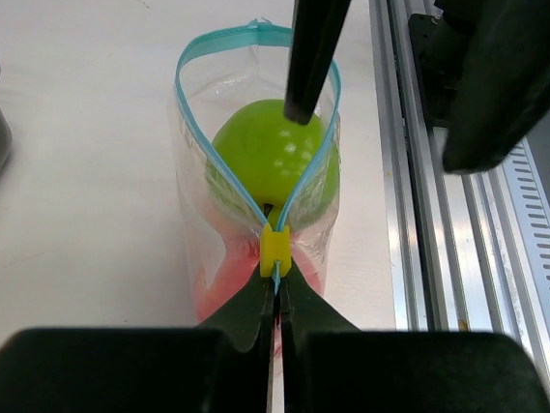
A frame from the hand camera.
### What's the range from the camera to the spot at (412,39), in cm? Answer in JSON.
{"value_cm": 49.2}

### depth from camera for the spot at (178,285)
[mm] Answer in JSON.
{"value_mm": 305}

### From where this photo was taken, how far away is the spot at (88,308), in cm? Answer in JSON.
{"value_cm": 29.1}

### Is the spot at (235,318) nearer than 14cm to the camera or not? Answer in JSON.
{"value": true}

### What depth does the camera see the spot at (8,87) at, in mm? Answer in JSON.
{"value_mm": 401}

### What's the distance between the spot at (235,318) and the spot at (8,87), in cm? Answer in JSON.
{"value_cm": 44.1}

